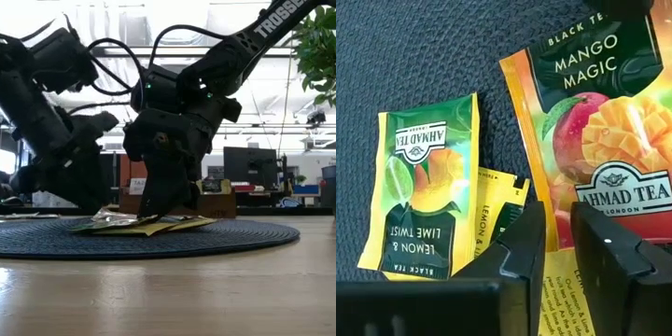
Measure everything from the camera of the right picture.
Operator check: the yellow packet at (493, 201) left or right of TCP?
Left
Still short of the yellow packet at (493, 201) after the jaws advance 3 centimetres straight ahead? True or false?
False
